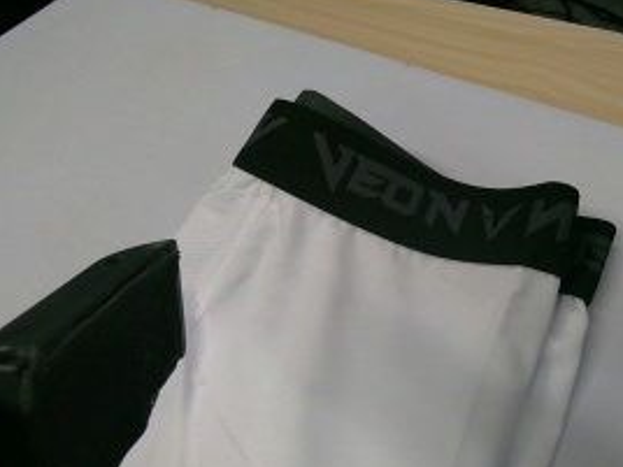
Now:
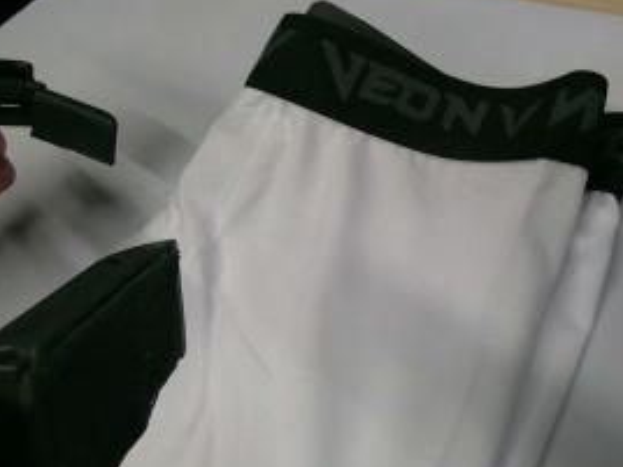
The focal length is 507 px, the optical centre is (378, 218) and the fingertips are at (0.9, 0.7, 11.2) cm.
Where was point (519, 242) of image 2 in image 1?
[497, 345]
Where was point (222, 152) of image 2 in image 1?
[207, 230]
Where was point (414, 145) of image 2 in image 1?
[399, 239]
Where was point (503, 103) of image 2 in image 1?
[483, 203]
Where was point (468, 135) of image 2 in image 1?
[450, 234]
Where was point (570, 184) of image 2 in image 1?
[545, 292]
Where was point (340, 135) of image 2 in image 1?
[327, 225]
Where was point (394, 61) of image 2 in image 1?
[381, 156]
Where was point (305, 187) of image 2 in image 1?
[291, 273]
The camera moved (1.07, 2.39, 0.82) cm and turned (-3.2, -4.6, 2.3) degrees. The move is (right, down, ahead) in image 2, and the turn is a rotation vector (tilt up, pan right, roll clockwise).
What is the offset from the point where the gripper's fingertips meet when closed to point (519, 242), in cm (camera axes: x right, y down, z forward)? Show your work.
Same point in image 1: (497, 345)
Lens distortion: small
Without the rotation = (497, 345) rotated by (3.2, 4.6, -2.3) degrees = (544, 312)
Shift in y = 312 - 242 = 70 px
Pixels from centre = 312 - 218 = 94 px
Depth = (focal length * move down - pixels from centre * move ahead) / shift = (507 * 2.39 - 94 * 0.82) / 70 = (1211.73 - 77.08) / 70 = 1134.65 / 70 = 16.2 cm
Right of the camera = (x - centre x) * depth / focal length = (519 - 378) * 16.2 / 507 = 4.5 cm
Down from the camera = (y - centre y) * depth / focal length = (242 - 218) * 16.2 / 507 = 0.8 cm
Offset = (right, down, depth) - fingertips = (4.5, 0.8, 16.2) - (0.9, 0.7, 11.2) = (3.6, 0.1, 5.0) cm
Would closing now pinch that exact spot? no
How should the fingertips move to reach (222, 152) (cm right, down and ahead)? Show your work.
Same point in image 1: (207, 230)
Lens distortion: small
Without the rotation = (207, 230) rotated by (3.2, 4.6, -2.3) degrees = (251, 208)
Shift in y = 208 - 152 = 56 px
Pixels from centre = 208 - 218 = -10 px
Depth = (focal length * move down - pixels from centre * move ahead) / shift = (507 * 2.39 - (-10) * 0.82) / 56 = (1211.73 - (-8.2)) / 56 = 1219.93 / 56 = 21.8 cm
Right of the camera = (x - centre x) * depth / focal length = (222 - 378) * 21.8 / 507 = -6.7 cm
Down from the camera = (y - centre y) * depth / focal length = (152 - 218) * 21.8 / 507 = -2.8 cm
Offset = (right, down, depth) - fingertips = (-6.7, -2.8, 21.8) - (0.9, 0.7, 11.2) = (-7.6, -3.5, 10.6) cm
Would closing now pinch that exact spot? no
